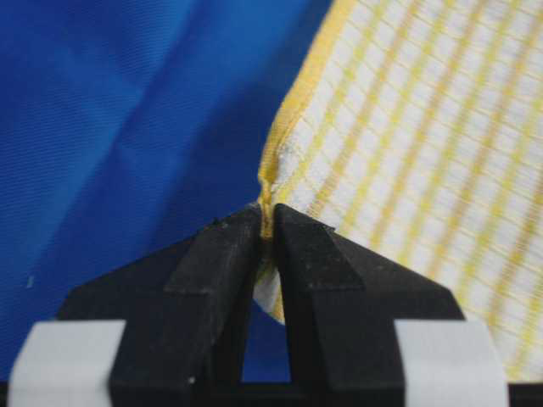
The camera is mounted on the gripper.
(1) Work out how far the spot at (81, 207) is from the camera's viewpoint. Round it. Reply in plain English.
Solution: Looks like 20 cm.
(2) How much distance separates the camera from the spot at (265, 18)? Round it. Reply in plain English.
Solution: I'd estimate 23 cm.
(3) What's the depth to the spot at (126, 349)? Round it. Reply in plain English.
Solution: Its depth is about 7 cm.
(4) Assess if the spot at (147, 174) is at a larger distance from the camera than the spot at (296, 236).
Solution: Yes
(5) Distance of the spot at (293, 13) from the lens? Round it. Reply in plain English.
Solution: Maybe 23 cm.
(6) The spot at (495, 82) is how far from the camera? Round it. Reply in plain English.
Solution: It's about 22 cm away.
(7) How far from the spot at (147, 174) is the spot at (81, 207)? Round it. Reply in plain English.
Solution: Best guess: 3 cm.
